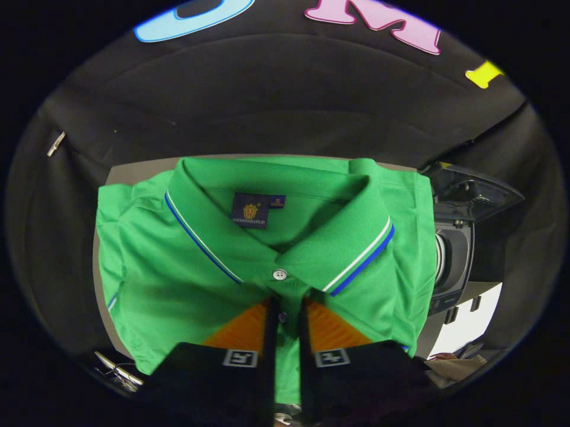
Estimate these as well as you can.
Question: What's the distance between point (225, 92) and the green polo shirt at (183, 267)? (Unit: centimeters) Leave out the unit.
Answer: 57

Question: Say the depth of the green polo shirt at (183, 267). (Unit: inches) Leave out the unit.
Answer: 6

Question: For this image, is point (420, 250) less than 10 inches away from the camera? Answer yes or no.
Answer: yes

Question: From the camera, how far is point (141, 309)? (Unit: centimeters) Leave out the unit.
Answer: 12

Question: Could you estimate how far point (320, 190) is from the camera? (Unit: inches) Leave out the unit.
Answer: 7

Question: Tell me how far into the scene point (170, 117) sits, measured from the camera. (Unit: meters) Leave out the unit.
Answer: 0.51

